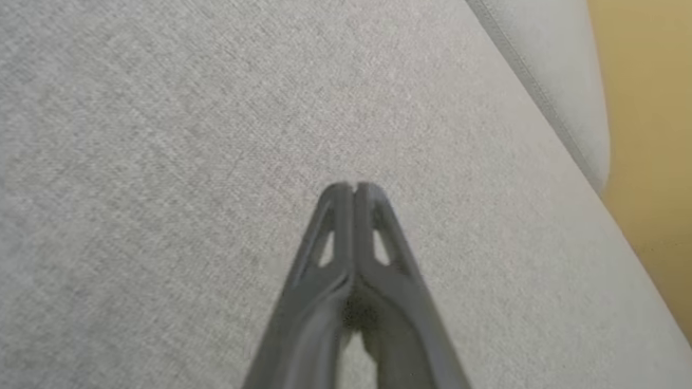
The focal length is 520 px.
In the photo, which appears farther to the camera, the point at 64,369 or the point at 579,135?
the point at 579,135

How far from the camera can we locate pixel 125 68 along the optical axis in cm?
14.6

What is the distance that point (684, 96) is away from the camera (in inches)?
32.30

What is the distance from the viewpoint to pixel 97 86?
0.456 ft

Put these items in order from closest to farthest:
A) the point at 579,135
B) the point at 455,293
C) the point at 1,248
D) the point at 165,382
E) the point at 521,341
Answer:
the point at 1,248
the point at 165,382
the point at 455,293
the point at 521,341
the point at 579,135

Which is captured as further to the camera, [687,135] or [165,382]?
[687,135]

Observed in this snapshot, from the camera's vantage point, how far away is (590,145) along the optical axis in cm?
73.9

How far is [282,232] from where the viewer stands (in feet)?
0.561

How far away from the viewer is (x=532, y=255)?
30.2cm

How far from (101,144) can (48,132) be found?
13mm

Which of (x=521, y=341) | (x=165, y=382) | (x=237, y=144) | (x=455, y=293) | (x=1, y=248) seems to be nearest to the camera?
(x=1, y=248)

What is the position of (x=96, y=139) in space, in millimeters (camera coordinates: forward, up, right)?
(136, 15, -66)

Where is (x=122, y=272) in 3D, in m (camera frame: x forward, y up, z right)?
(0.134, -0.020, -0.057)

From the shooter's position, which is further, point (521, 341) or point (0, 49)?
point (521, 341)

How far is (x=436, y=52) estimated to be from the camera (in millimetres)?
298

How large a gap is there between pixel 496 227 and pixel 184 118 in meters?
0.182

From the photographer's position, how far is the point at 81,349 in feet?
0.409

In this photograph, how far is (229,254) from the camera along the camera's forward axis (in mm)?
156

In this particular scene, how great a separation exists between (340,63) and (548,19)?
1.832 ft

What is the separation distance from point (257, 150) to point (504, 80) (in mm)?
269

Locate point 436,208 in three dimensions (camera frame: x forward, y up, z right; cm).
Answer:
(23.9, -0.6, 4.2)

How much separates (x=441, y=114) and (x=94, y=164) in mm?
183

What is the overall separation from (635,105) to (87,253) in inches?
37.71
